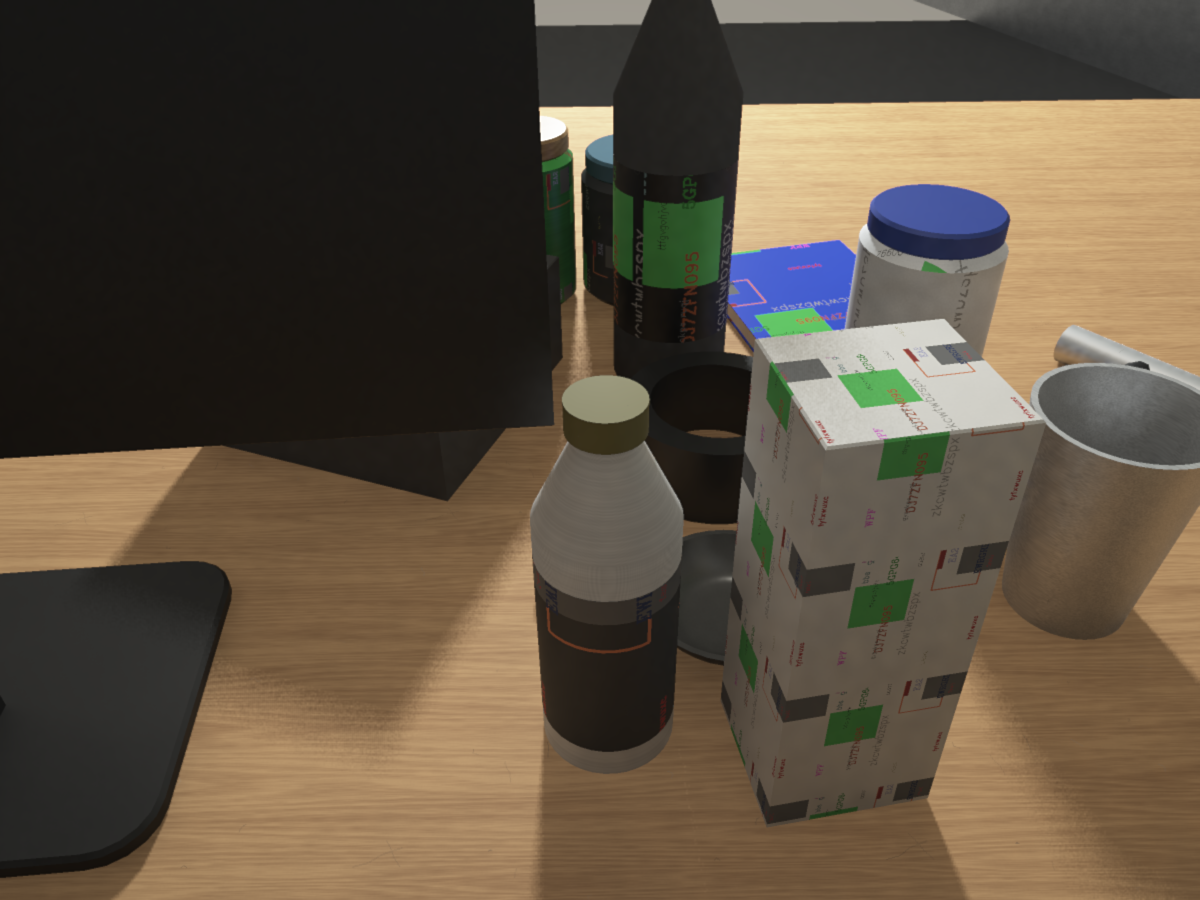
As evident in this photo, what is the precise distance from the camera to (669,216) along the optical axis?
1.884 feet

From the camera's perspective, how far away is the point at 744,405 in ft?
1.957

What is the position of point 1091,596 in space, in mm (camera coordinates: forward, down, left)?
(449, 68, -227)

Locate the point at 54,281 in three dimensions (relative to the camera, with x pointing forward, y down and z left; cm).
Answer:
(32.1, -5.5, 17.9)

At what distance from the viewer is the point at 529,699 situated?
44.5cm

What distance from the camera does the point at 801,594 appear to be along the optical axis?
31.5 cm

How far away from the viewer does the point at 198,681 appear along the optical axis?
0.444 meters

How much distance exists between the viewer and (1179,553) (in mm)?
519

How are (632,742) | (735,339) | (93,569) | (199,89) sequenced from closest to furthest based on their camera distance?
1. (199,89)
2. (632,742)
3. (93,569)
4. (735,339)

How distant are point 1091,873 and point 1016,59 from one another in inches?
175.20

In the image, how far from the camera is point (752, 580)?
0.369 m

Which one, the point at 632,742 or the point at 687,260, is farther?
the point at 687,260

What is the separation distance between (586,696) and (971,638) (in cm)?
14.6

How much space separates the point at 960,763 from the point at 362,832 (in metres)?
0.251

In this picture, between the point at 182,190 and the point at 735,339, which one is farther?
the point at 735,339

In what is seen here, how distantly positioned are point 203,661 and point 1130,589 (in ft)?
1.407

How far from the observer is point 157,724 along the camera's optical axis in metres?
0.423
